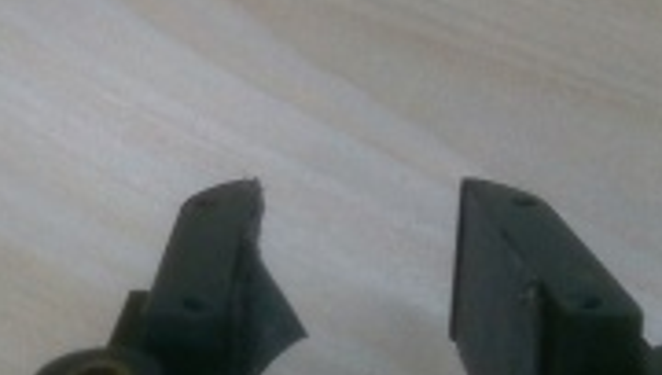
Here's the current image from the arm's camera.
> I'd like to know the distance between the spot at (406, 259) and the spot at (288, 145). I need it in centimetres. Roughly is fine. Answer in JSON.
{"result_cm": 3}
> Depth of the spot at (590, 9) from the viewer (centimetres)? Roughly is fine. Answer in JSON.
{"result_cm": 16}
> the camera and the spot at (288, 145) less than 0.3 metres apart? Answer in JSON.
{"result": true}
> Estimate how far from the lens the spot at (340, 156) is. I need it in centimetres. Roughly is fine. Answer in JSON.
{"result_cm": 15}
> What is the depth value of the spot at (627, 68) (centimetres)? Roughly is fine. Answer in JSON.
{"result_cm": 15}
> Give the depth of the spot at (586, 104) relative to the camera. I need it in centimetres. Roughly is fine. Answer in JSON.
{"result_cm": 15}
